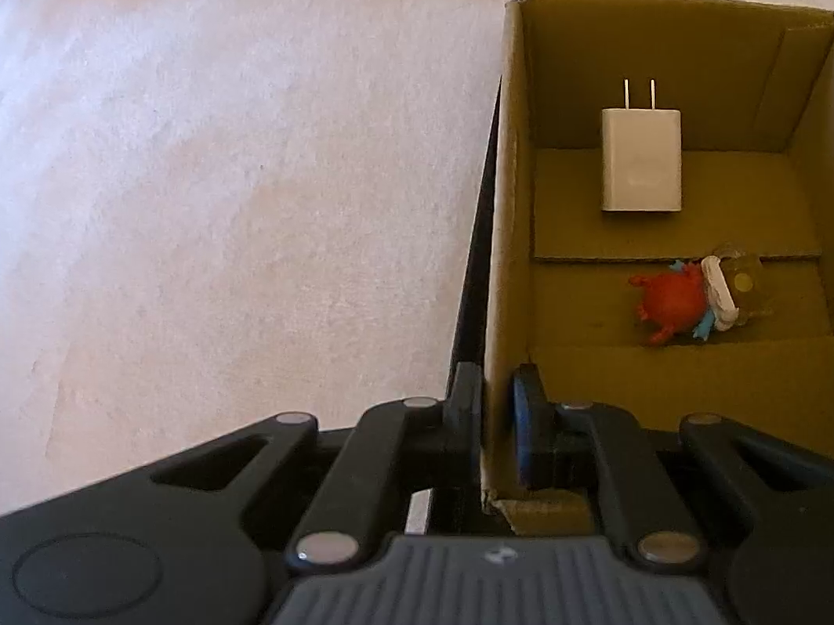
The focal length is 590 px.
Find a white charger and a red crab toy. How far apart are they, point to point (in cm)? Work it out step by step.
White charger: at (640, 139), depth: about 25.4 cm
Red crab toy: at (674, 299), depth: about 23.1 cm
Gap in the image plane: about 7.0 cm
Depth gap = 25.4 - 23.1 = 2.3 cm
Distance = sqrt(gap in the image plane^2 + depth gap^2) = sqrt(7.0^2 + 2.3^2) = 7.4 cm
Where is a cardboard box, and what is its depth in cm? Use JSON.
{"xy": [801, 171], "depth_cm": 26.8}
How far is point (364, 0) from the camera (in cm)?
41.4
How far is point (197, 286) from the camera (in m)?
0.29
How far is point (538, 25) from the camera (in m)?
0.24
